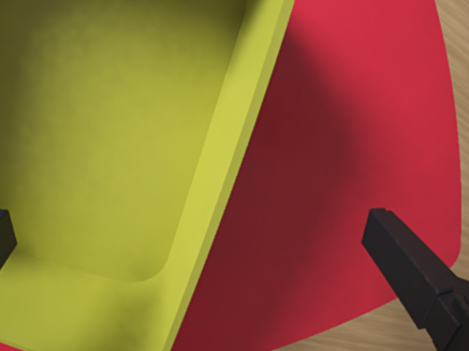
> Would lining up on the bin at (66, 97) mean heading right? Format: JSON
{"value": false}
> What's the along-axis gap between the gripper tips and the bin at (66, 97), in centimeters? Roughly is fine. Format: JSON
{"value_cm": 5}
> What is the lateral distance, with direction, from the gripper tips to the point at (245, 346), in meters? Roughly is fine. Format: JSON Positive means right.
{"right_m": 0.03}
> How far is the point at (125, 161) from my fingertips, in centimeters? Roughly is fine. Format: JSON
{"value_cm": 5}
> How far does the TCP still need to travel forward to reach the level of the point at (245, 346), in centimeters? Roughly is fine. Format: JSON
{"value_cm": 4}
